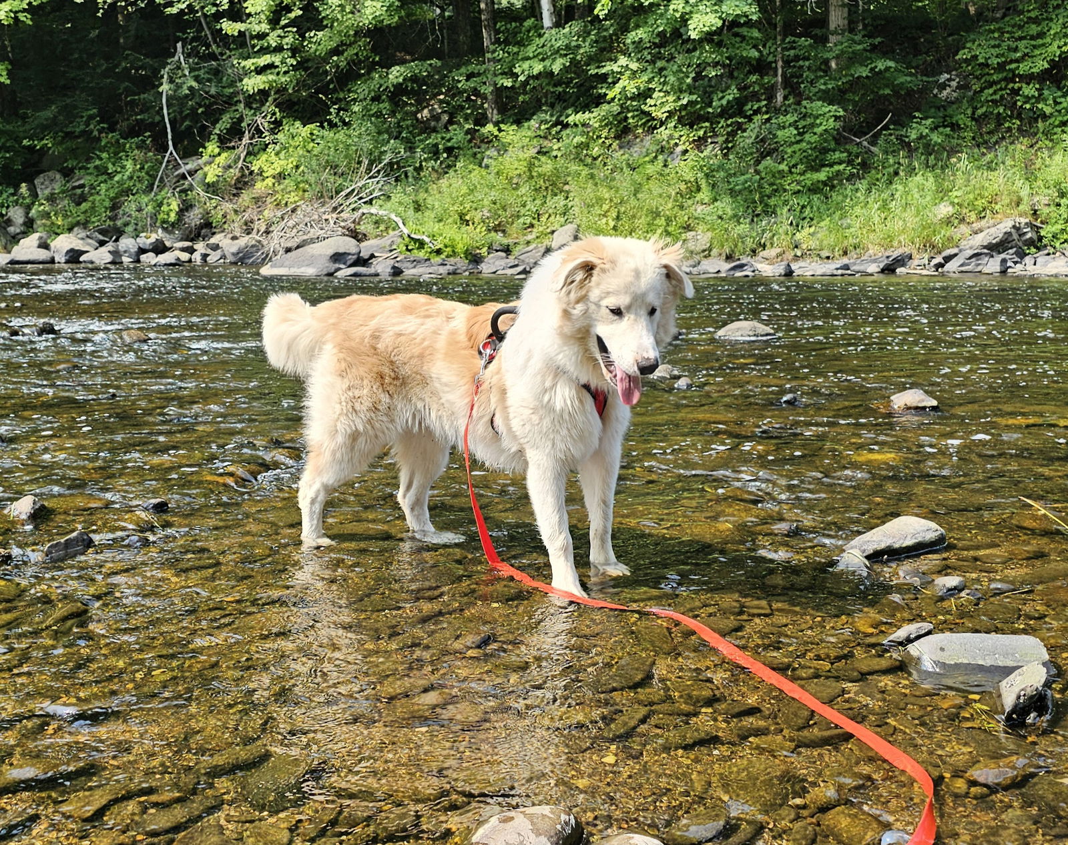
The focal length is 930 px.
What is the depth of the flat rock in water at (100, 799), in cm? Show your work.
Edge pixels: (69, 816), (146, 782)
Actual size ≈ 26.1 cm
Size in the image = √((146 − 69)² + (816 − 782)²) = 84 px
Depth = focal length × actual size / size in the image = 930 × 26.1 / 84 = 289.0 cm
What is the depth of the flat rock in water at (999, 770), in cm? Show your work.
Edge pixels: (967, 778), (1039, 764)
Actual size ≈ 23.6 cm
Size in the image = √((1039 − 967)² + (778 − 764)²) = 73 px
Depth = focal length × actual size / size in the image = 930 × 23.6 / 73 = 300.7 cm
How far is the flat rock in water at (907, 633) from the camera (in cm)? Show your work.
Edge pixels: (884, 646), (930, 623)
Actual size ≈ 21.8 cm
Size in the image = √((930 − 884)² + (646 − 623)²) = 51 px
Depth = focal length × actual size / size in the image = 930 × 21.8 / 51 = 397.5 cm
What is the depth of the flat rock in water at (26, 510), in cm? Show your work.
Edge pixels: (13, 518), (41, 501)
Actual size ≈ 19.7 cm
Size in the image = √((41 − 13)² + (518 − 501)²) = 33 px
Depth = focal length × actual size / size in the image = 930 × 19.7 / 33 = 555.2 cm
